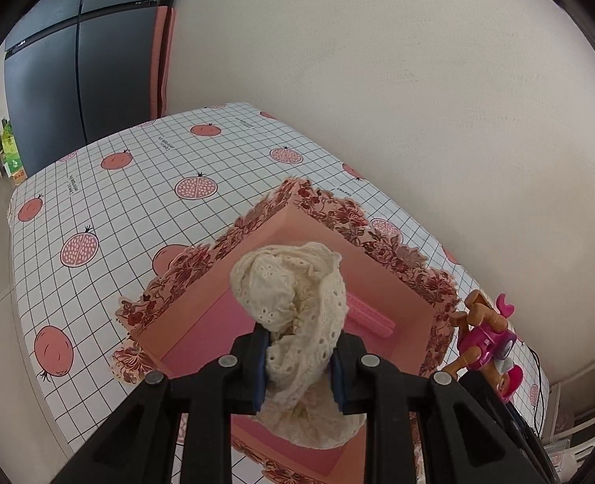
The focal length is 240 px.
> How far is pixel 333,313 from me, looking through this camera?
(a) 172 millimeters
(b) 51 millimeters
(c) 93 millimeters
(c) 93 millimeters
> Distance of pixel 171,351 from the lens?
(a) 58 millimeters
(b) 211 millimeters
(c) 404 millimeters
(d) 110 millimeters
(b) 211 millimeters
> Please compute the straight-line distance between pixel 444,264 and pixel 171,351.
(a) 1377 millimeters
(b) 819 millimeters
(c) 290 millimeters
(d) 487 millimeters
(d) 487 millimeters
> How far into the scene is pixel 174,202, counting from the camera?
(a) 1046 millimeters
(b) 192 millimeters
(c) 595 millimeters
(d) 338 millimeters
(d) 338 millimeters
